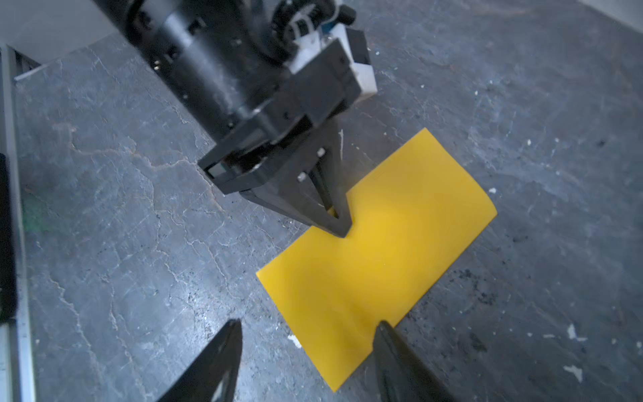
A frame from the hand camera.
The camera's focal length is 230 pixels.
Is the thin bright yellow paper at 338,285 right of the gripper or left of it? That's right.
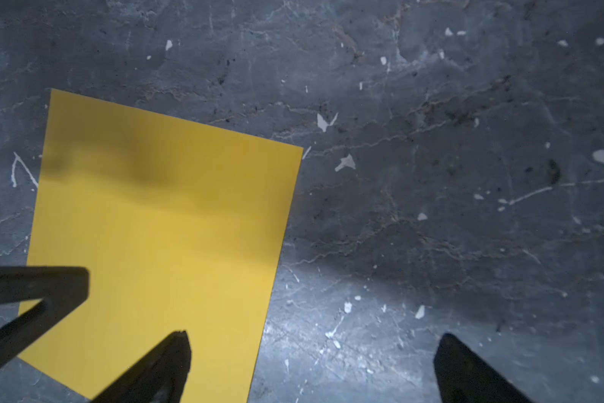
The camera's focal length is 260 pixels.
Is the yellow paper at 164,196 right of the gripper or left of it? That's left.
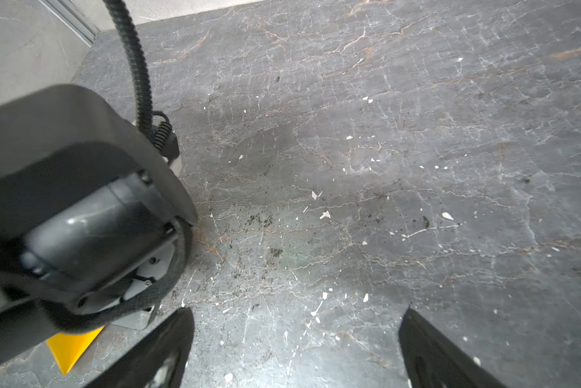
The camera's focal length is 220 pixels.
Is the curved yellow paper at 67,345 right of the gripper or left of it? That's left.
